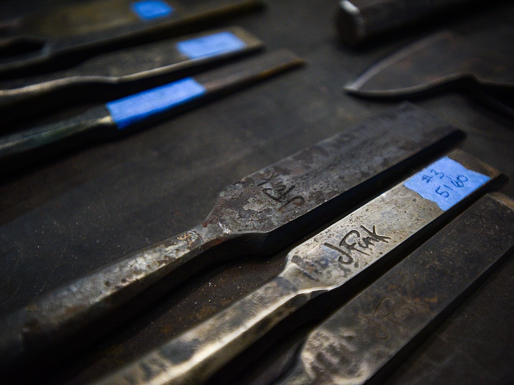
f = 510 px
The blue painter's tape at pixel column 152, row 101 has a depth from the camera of 231 mm.
